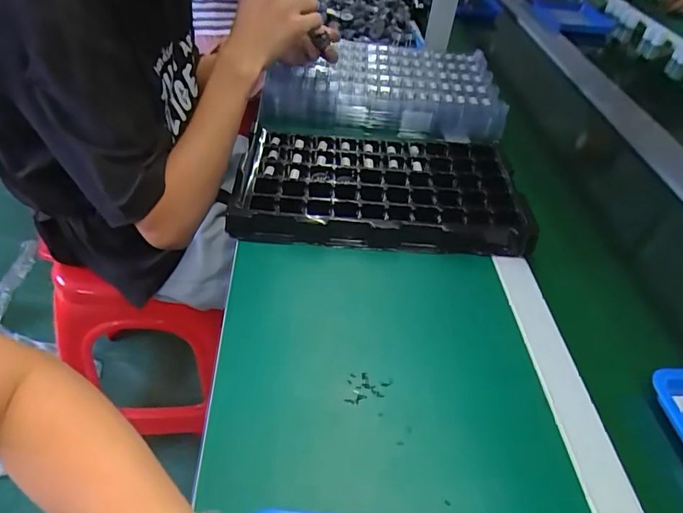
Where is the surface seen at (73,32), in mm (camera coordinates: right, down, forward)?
(-271, -226, 486)

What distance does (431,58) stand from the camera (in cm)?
83.4

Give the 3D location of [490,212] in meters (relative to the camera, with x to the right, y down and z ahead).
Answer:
(0.177, -0.052, 0.571)

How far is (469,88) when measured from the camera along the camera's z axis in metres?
0.786

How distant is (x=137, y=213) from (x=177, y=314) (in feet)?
0.961

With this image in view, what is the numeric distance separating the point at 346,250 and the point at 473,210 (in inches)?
6.37

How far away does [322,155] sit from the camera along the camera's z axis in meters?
0.645

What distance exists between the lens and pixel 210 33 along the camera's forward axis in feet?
4.078

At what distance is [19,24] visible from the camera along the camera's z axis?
48.4 cm

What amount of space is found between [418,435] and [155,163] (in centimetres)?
40.9

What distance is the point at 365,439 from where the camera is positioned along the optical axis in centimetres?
39.4

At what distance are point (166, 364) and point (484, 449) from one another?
3.443 ft

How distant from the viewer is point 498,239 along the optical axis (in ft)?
1.829

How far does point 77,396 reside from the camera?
0.963 ft

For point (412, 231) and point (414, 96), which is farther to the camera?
point (414, 96)

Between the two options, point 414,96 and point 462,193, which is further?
point 414,96

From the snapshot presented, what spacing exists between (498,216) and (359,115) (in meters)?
0.270

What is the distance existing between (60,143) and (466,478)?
546 mm

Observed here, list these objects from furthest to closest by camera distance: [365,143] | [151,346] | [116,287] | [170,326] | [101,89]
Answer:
[151,346] → [170,326] → [116,287] → [365,143] → [101,89]

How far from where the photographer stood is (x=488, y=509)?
1.187ft

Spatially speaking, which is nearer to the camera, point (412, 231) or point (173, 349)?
point (412, 231)

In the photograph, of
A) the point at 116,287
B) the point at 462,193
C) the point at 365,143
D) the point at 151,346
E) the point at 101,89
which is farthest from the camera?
the point at 151,346

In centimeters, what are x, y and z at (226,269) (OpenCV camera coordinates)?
(-17.0, 2.0, 71.2)
